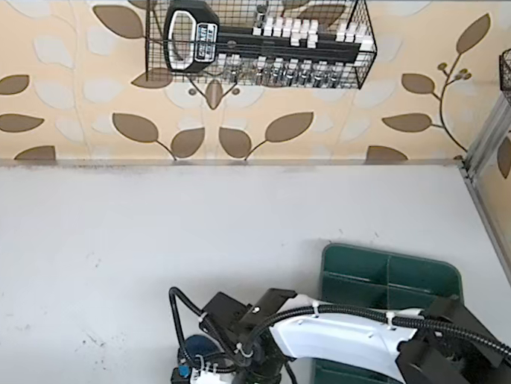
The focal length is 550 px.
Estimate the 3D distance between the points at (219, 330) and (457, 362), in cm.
30.2
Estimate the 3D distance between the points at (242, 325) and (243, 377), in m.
0.11
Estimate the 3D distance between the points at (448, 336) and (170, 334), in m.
0.39
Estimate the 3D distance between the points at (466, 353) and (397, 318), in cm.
7.5
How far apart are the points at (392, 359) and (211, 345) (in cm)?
30.3
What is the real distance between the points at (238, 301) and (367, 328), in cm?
22.9
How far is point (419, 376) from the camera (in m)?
0.48
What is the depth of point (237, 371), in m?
0.78
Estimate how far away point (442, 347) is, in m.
0.54
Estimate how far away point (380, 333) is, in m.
0.54
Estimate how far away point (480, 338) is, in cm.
47.0
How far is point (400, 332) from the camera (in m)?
0.54
